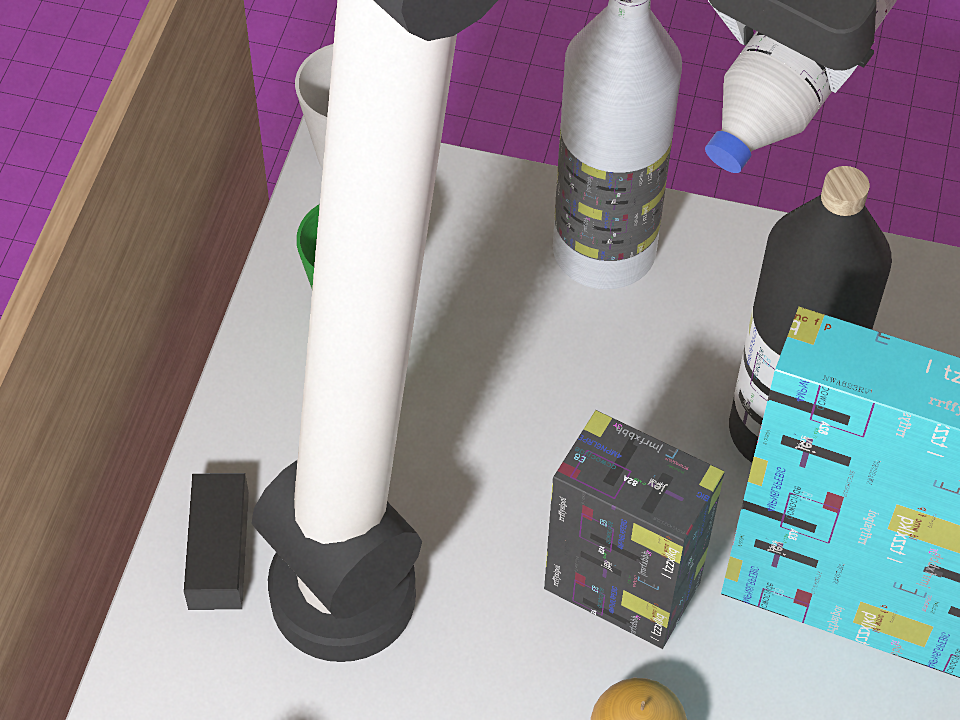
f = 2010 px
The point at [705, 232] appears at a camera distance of 1.7 m.
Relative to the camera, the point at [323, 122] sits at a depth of 1.7 m.
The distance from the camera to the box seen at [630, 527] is 1.4 m.
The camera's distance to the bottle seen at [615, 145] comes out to 1.5 m.
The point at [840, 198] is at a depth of 1.3 m.
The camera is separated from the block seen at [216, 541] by 1.5 m.
